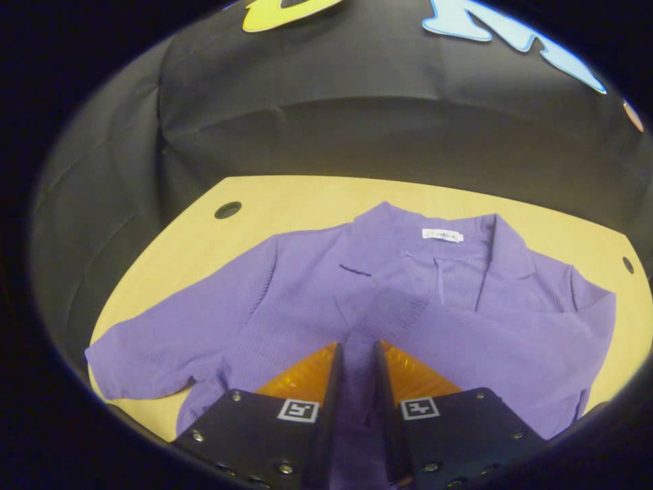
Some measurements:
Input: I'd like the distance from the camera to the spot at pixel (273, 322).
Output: 18.3 cm.
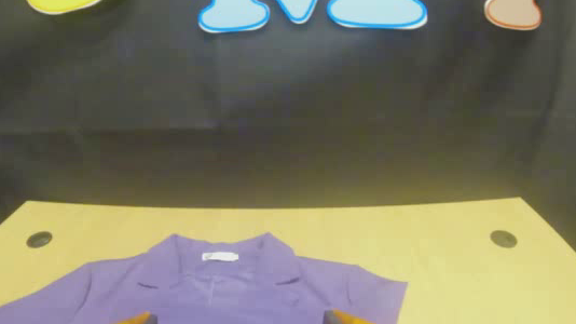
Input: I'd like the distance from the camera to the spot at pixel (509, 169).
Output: 62.3 cm.
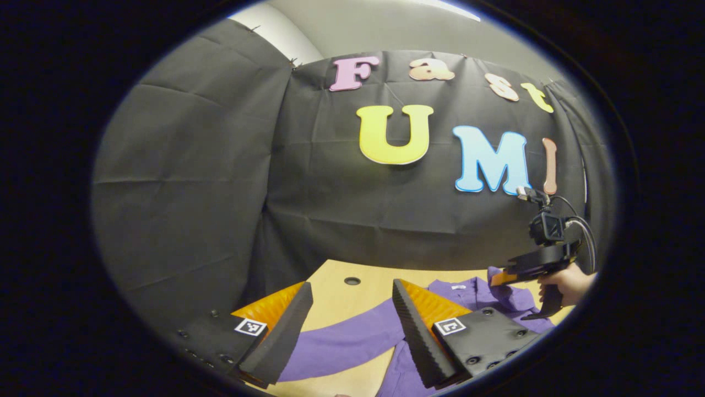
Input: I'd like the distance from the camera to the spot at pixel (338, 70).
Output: 81.1 cm.
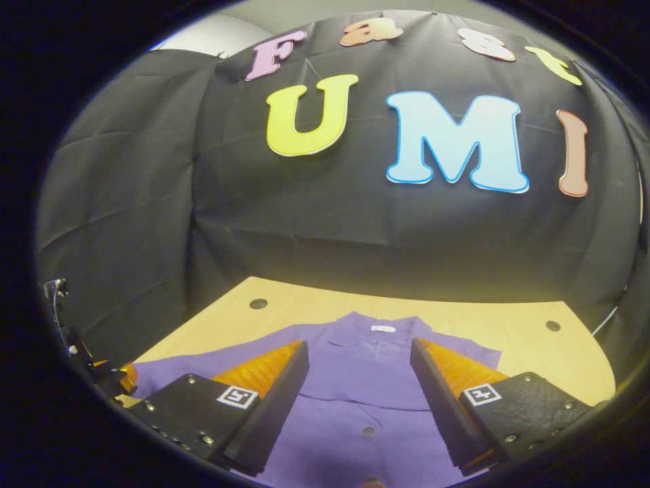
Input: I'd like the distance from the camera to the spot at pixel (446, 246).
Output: 48.0 cm.
